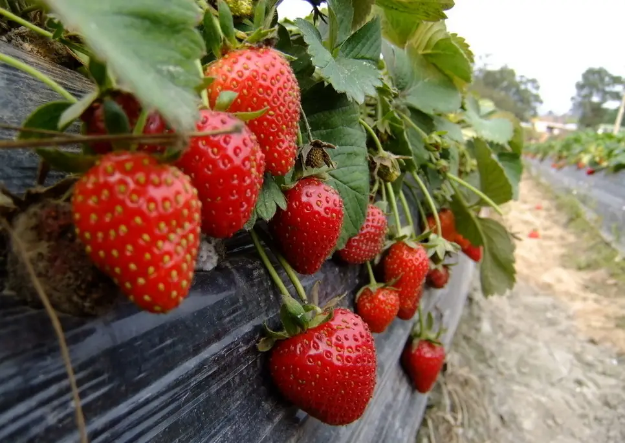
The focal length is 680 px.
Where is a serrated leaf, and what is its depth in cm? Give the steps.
Position in the image: (347, 152)
Edge pixels: (321, 83), (357, 232)
Size in the image = sqrt((357 - 321)^2 + (232 - 83)^2) = 153 px
Actual size ≈ 6.4 cm
Depth = focal length * actual size / size in the image = 680 * 6.4 / 153 = 28.4 cm
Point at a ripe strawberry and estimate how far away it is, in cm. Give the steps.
Position in the image: (140, 227)
Edge pixels: (109, 154), (174, 307)
Size in the image = sqrt((174 - 109)^2 + (307 - 154)^2) = 166 px
Actual size ≈ 4.1 cm
Depth = focal length * actual size / size in the image = 680 * 4.1 / 166 = 16.8 cm
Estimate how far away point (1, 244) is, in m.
0.179
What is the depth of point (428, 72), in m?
0.412
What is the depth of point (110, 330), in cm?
18.9
